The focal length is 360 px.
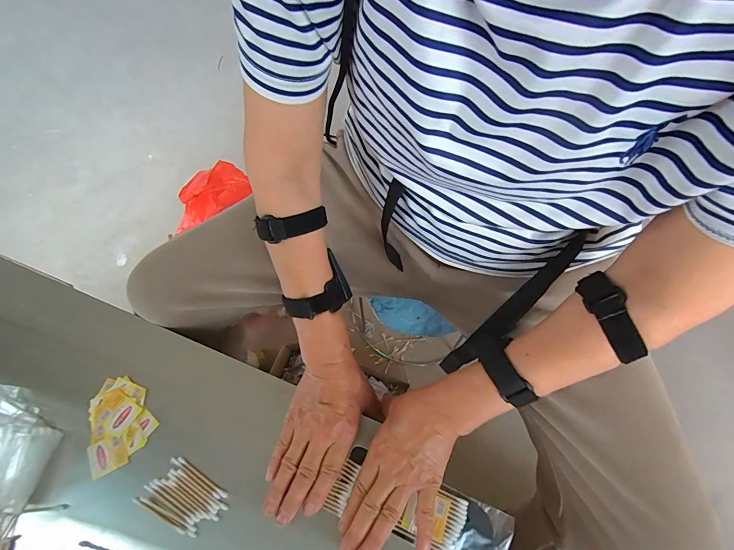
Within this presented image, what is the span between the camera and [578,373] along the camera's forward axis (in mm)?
295

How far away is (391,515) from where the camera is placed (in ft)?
1.17

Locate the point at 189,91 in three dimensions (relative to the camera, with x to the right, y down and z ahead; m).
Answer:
(-0.697, -0.717, 1.402)

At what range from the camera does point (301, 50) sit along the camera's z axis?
0.24m

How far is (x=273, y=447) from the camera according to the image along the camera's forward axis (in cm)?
41.6

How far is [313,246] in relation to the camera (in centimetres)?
36.2

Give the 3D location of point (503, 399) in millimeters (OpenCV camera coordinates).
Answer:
(122, 110, 319)

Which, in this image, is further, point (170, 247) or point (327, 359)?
point (170, 247)

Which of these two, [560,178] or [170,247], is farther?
[170,247]

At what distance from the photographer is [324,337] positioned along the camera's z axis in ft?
1.26

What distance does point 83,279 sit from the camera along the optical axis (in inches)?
42.13

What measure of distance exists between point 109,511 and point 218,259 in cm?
30.1

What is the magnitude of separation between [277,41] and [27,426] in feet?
1.69

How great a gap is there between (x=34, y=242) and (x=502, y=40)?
55.94 inches

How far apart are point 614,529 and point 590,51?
426 millimetres

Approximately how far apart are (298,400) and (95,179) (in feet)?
4.03

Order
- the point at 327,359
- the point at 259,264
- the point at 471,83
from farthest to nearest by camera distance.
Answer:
the point at 259,264 → the point at 327,359 → the point at 471,83

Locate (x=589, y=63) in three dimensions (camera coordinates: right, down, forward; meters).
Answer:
(0.107, -0.102, 0.172)

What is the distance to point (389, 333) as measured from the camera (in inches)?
36.97

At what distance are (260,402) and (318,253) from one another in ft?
0.67

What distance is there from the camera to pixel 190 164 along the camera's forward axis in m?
1.28

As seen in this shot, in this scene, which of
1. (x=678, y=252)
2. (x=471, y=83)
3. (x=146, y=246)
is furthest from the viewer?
(x=146, y=246)

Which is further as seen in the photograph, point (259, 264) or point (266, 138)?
point (259, 264)
